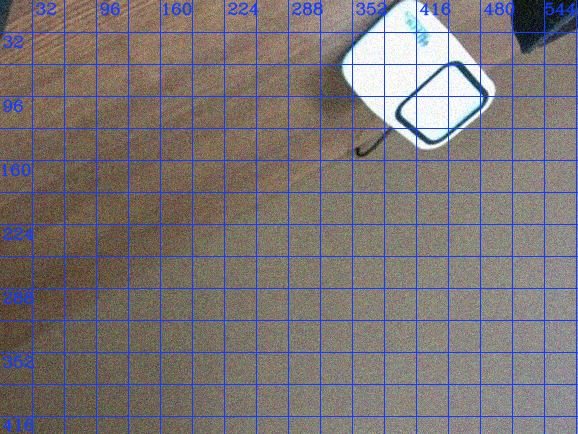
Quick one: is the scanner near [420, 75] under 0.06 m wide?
nope
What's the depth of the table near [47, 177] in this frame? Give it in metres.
0.397
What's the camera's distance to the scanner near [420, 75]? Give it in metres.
0.438
